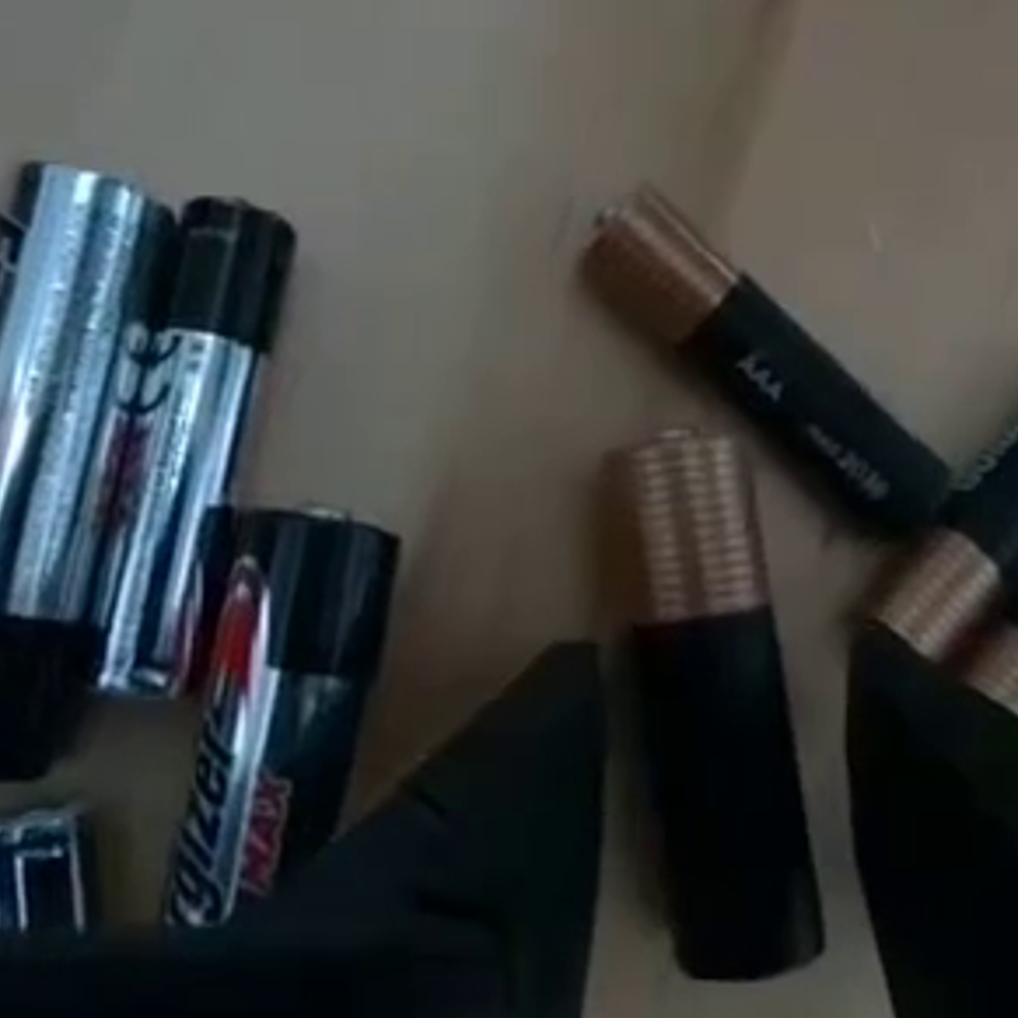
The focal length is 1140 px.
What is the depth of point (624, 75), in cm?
11.9
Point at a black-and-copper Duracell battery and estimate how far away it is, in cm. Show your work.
Location: (701, 613)
Edge pixels: (671, 432), (755, 978)
Size in the image = sqrt((755 - 671)^2 + (978 - 432)^2) = 552 px
Actual size: about 5.1 cm
Distance from the camera = focal length * actual size / size in the image = 1140 * 5.1 / 552 = 10.5 cm
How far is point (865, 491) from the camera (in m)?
0.113
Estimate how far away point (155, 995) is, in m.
0.036
